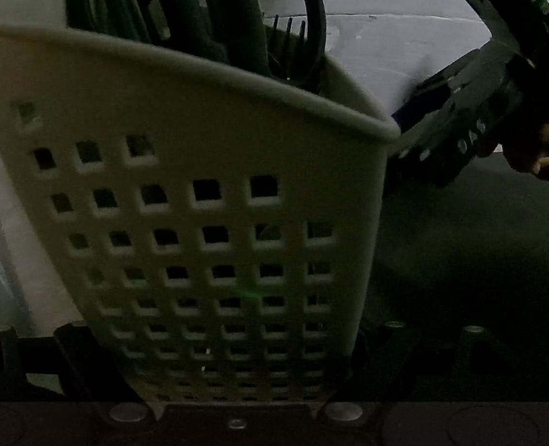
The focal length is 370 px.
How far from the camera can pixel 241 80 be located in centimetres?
5.1

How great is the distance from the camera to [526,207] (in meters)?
0.26

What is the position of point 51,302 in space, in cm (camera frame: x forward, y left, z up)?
(44.0, 31.2, -11.6)

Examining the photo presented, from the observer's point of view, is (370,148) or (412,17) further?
(412,17)

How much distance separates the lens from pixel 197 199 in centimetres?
6.4

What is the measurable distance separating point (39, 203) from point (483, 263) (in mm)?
244

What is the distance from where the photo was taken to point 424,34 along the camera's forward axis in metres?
0.38

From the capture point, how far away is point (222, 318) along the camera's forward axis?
0.266 feet

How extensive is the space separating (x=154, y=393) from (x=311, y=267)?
0.06m

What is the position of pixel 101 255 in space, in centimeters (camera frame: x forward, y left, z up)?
(6.9, 3.5, -0.7)

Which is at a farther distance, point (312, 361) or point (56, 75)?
point (312, 361)

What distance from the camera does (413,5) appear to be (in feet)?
1.16

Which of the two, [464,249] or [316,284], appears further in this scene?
[464,249]

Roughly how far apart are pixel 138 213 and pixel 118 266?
0.048 ft

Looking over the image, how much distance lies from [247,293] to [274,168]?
0.098ft

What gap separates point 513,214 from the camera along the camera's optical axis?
253 millimetres

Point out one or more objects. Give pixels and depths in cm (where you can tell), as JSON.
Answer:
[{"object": "fork", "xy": [289, 27]}, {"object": "perforated white caddy", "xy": [212, 223], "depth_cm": 6.7}]

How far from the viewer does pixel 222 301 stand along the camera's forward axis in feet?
0.26
